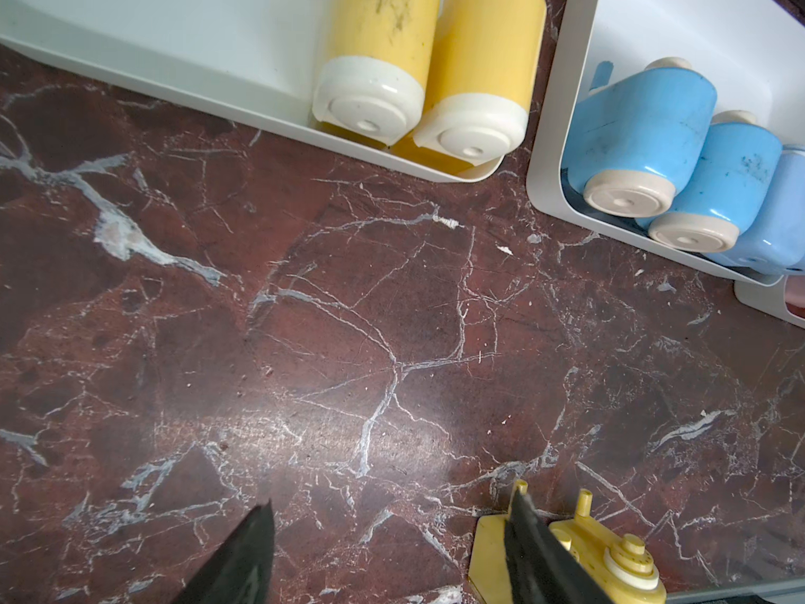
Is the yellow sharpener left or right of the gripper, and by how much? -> 0.158m right.
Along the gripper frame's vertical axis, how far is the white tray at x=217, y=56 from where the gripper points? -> 0.119m up.
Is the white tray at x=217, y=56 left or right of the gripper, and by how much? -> 0.094m left.
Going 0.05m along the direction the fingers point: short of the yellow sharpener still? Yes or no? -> Yes.
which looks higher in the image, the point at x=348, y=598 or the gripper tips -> The gripper tips.
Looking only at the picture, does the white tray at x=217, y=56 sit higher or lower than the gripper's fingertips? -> Higher.
